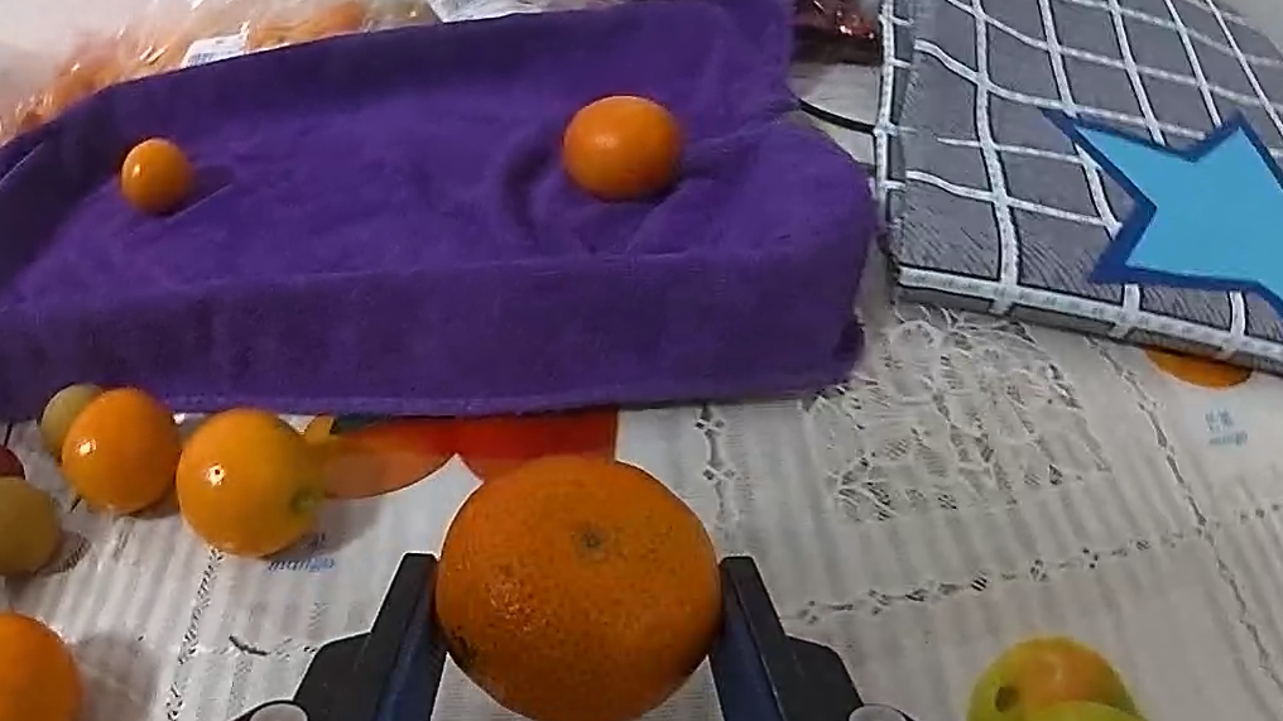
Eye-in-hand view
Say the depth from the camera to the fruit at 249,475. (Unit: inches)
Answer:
Looking through the camera, the fruit at 249,475 is about 6 in away.
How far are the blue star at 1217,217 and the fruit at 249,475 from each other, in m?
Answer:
The real-world distance between the blue star at 1217,217 and the fruit at 249,475 is approximately 0.31 m.
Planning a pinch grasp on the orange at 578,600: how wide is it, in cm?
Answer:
The real width of the orange at 578,600 is roughly 4 cm.
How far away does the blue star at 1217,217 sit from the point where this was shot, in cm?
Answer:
The depth of the blue star at 1217,217 is 20 cm.
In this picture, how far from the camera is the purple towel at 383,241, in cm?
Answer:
Looking through the camera, the purple towel at 383,241 is about 26 cm away.
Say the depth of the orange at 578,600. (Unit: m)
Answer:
The distance between the lens and the orange at 578,600 is 0.10 m.
